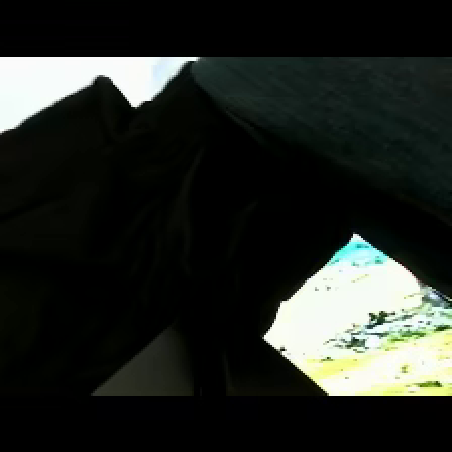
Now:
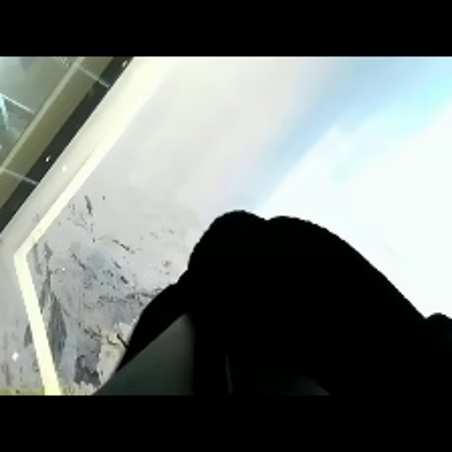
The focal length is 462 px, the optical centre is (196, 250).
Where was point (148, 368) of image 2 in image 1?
on the gripper
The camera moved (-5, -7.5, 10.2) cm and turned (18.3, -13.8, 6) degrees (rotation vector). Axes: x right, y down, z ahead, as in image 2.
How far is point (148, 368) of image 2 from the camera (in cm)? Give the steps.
Same point in image 1: it moves with the camera, so can't triangulate
Depth by eye: about 13.8 cm
